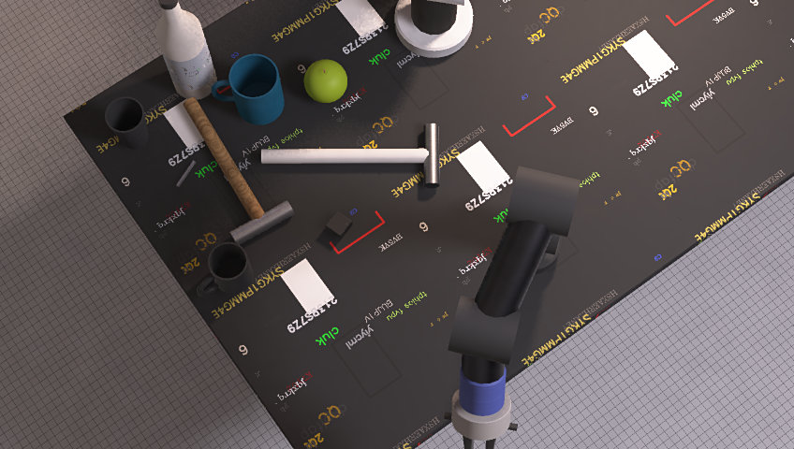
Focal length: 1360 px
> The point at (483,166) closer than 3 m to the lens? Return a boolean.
true
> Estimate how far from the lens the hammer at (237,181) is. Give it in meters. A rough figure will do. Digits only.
2.3
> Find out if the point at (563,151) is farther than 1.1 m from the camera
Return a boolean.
true
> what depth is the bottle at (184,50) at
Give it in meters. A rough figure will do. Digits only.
2.2
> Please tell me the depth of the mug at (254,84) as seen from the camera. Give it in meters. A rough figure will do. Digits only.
2.4
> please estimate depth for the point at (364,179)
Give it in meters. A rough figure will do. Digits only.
2.3
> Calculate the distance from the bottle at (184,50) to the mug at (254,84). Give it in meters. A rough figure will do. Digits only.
0.2
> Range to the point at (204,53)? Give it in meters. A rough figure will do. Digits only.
2.3
